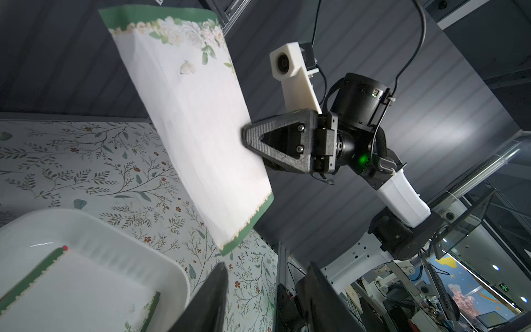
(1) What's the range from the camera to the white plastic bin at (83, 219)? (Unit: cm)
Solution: About 27.9 centimeters
